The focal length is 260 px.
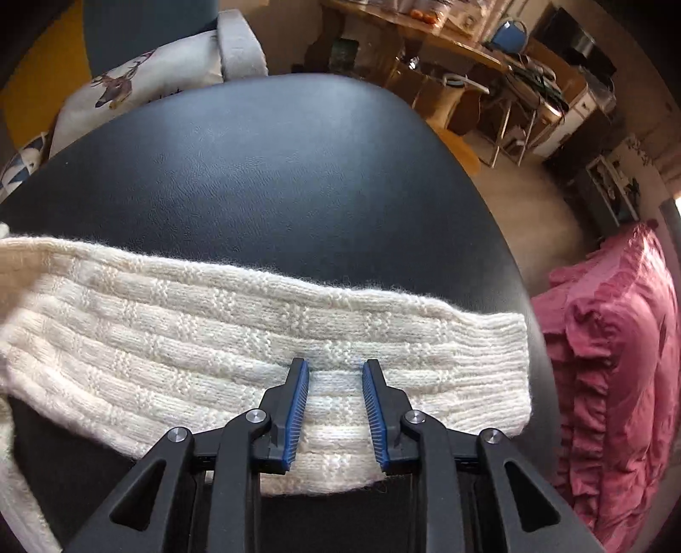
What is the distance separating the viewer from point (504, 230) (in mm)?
917

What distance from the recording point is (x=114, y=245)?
0.418ft

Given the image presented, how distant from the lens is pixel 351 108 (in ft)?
0.66

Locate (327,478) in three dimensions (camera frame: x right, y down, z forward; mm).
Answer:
(-3, 90, 107)

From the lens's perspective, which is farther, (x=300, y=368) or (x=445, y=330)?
(x=445, y=330)

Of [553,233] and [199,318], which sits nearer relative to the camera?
[199,318]

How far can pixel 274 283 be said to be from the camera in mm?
131

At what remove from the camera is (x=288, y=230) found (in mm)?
150

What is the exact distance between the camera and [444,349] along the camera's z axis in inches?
5.37

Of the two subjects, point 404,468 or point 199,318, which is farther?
point 199,318

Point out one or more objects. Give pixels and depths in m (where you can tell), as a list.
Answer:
- pink ruffled bedspread [608, 383]
- desk [255, 169]: 0.160 m
- sweater [255, 340]: 0.124 m

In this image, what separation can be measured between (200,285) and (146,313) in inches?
1.43

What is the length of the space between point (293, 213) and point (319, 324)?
0.07 metres

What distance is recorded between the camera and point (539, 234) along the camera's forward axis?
38.30 inches

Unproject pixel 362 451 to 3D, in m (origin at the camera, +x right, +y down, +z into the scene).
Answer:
(0.014, 0.077, 0.112)

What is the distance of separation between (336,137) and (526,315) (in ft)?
0.68

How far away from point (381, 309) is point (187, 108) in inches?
9.96

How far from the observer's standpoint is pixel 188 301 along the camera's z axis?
0.12 metres
